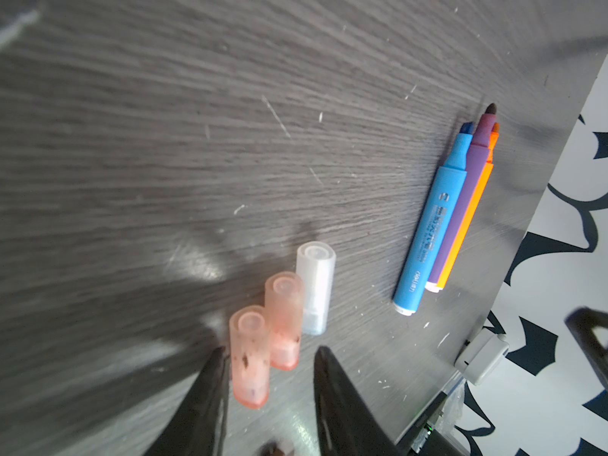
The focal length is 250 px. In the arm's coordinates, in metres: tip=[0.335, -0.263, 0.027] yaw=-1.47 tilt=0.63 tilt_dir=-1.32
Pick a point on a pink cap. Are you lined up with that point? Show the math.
Pink cap: at (284, 285)
Going straight down, the gripper lands at: (264, 360)
Gap right in the picture: about 0.013 m
Gap up in the picture: about 0.023 m
Picture right, in the arm's axes = (cos(yaw), sin(yaw)) = (cos(-1.47), sin(-1.47)) = (0.101, -0.995)
Picture up, in the arm's axes = (-sin(yaw), cos(yaw)) = (0.995, 0.101)
Move = gap right * picture right + gap up * picture up = 0.013 * (0.101, -0.995) + 0.023 * (0.995, 0.101) = (0.024, -0.011) m
Target = tip + move = (0.335, -0.263) + (0.024, -0.011) = (0.359, -0.274) m
Length of the move = sqrt(0.024^2 + (-0.011)^2) = 0.026 m
Lined up (within 0.02 m)? 0.026 >= 0.02, so no
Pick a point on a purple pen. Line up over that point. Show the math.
Purple pen: at (477, 155)
Going straight down, the gripper lands at: (264, 360)
Gap right in the picture: about 0.169 m
Gap up in the picture: about 0.055 m
Picture right, in the arm's axes = (cos(yaw), sin(yaw)) = (cos(-1.47), sin(-1.47)) = (0.101, -0.995)
Picture up, in the arm's axes = (-sin(yaw), cos(yaw)) = (0.995, 0.101)
Move = gap right * picture right + gap up * picture up = 0.169 * (0.101, -0.995) + 0.055 * (0.995, 0.101) = (0.072, -0.163) m
Target = tip + move = (0.335, -0.263) + (0.072, -0.163) = (0.407, -0.426) m
Length of the move = sqrt(0.072^2 + (-0.163)^2) = 0.178 m
Lined up already (within 0.02 m)? 0.178 >= 0.02, so no
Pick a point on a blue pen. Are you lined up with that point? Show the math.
Blue pen: at (449, 179)
Going straight down, the gripper lands at: (264, 360)
Gap right in the picture: about 0.137 m
Gap up in the picture: about 0.044 m
Picture right, in the arm's axes = (cos(yaw), sin(yaw)) = (cos(-1.47), sin(-1.47)) = (0.101, -0.995)
Picture up, in the arm's axes = (-sin(yaw), cos(yaw)) = (0.995, 0.101)
Move = gap right * picture right + gap up * picture up = 0.137 * (0.101, -0.995) + 0.044 * (0.995, 0.101) = (0.058, -0.132) m
Target = tip + move = (0.335, -0.263) + (0.058, -0.132) = (0.393, -0.395) m
Length of the move = sqrt(0.058^2 + (-0.132)^2) = 0.144 m
Lined up (within 0.02 m)? 0.144 >= 0.02, so no
